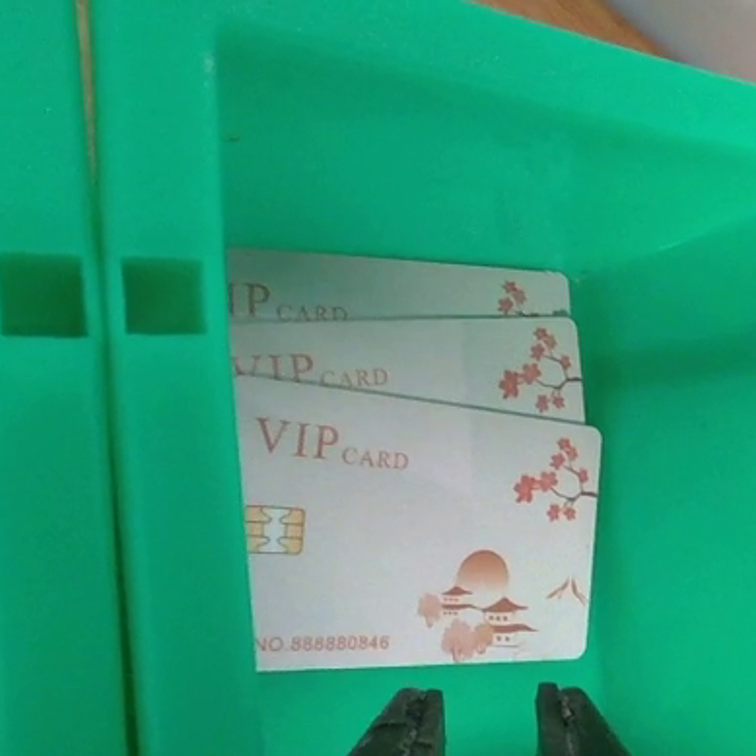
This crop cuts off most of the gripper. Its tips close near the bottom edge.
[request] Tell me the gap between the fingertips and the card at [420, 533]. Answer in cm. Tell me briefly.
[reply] Distance from the fingertips to the card at [420, 533]: 6.8 cm.
